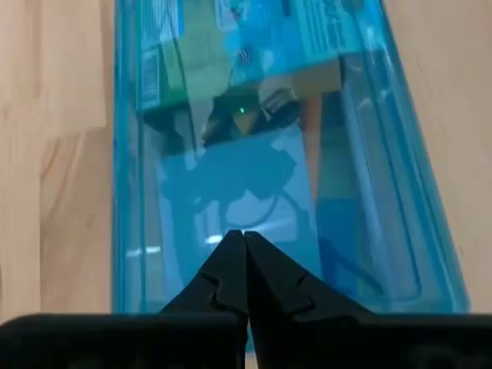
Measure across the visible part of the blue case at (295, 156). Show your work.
Actual span ≈ 16.9 cm
Opposite edges: (114, 156), (426, 156)
Span in pixels = 426 - 114 = 312 px
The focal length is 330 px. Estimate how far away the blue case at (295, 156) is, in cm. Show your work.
Depth = focal length * actual span / span in pixels = 330 * 16.9 / 312 = 17.9 cm
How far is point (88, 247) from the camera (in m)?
0.185
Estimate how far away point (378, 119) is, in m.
0.173
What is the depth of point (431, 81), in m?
0.175
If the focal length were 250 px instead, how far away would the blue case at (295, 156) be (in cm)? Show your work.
Depth = focal length * actual span / span in pixels = 250 * 16.9 / 312 = 13.5 cm
